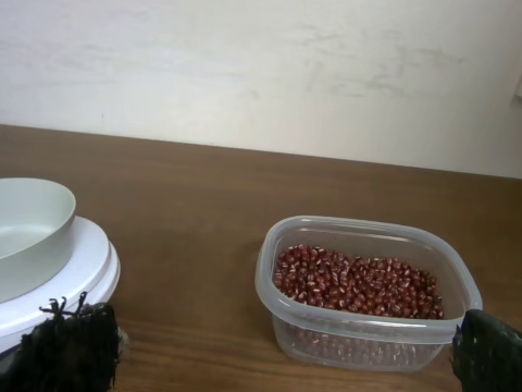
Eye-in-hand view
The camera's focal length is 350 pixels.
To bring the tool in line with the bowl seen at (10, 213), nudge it left.
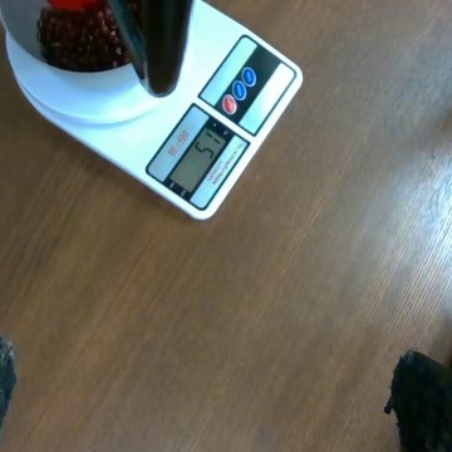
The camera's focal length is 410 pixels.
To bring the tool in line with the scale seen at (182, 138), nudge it left.
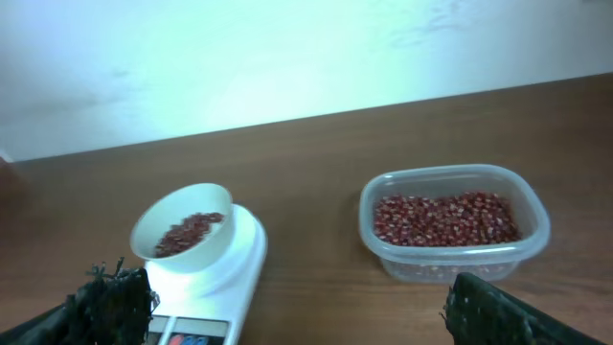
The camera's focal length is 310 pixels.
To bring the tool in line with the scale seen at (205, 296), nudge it left.
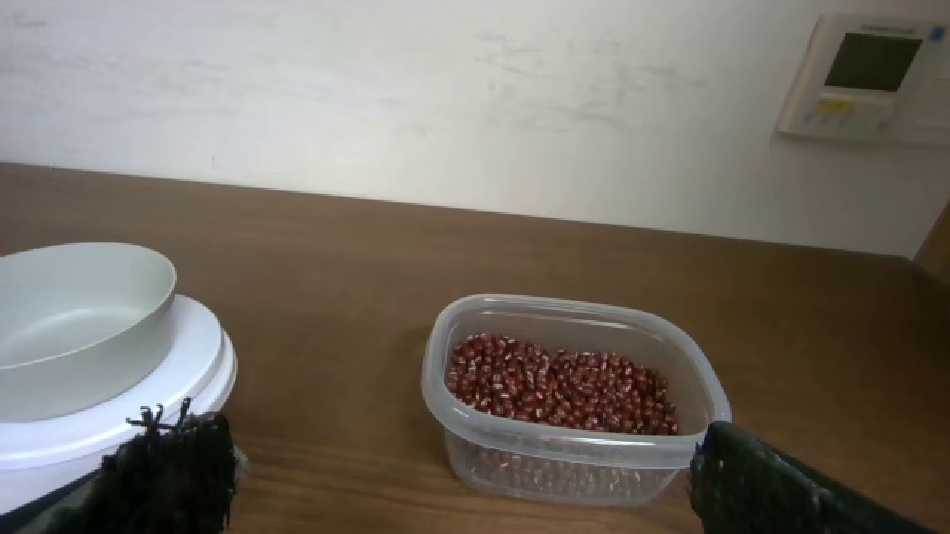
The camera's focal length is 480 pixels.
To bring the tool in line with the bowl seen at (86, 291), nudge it left.
